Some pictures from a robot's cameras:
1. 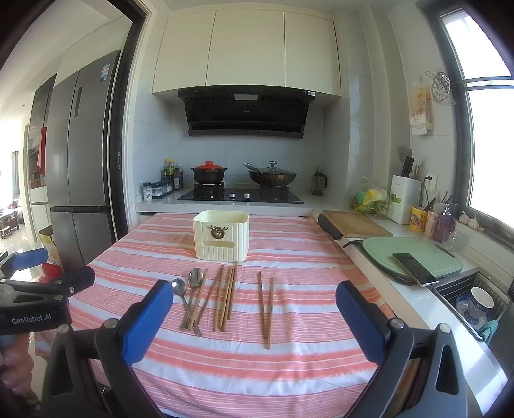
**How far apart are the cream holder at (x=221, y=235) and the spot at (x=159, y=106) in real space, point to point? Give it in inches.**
~48.0 inches

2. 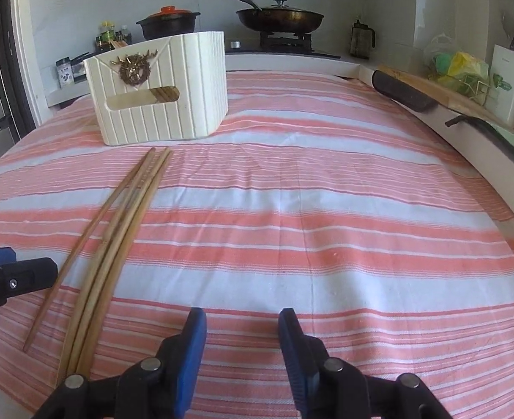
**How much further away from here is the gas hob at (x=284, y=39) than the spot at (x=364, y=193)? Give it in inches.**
~23.3 inches

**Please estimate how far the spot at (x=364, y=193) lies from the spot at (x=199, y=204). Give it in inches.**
~5.3 inches

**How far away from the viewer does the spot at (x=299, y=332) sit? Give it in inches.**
~3.6 inches

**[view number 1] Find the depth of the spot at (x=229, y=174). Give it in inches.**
~61.0 inches

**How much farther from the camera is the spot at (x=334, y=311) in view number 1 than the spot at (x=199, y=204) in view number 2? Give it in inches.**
7.3 inches

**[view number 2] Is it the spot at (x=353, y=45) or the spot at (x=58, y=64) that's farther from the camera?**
the spot at (x=353, y=45)

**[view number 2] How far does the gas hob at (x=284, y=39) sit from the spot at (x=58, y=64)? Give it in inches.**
~32.0 inches

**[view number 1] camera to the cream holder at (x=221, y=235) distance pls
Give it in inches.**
~22.0 inches

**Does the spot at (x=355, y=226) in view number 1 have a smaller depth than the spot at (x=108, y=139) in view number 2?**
no

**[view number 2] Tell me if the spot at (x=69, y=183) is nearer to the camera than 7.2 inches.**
no

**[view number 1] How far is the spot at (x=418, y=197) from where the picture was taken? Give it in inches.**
~30.2 inches

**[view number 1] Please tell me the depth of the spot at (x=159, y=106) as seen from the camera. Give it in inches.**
~45.2 inches

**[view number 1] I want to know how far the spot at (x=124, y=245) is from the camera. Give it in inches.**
~24.6 inches

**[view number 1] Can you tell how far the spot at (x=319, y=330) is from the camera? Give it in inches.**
~13.1 inches

